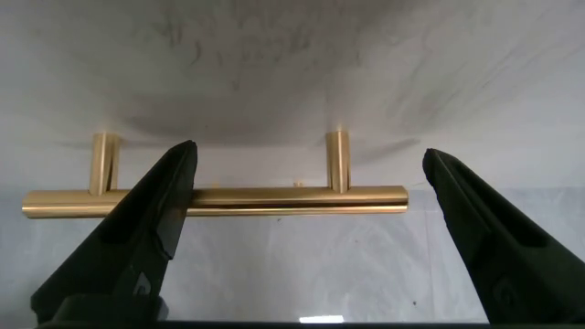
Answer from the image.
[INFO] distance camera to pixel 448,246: 0.531 m.
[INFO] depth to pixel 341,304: 0.506 m.
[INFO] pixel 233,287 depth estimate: 0.499 m.
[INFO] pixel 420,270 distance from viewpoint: 0.520 m.
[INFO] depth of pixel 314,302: 0.505 m.
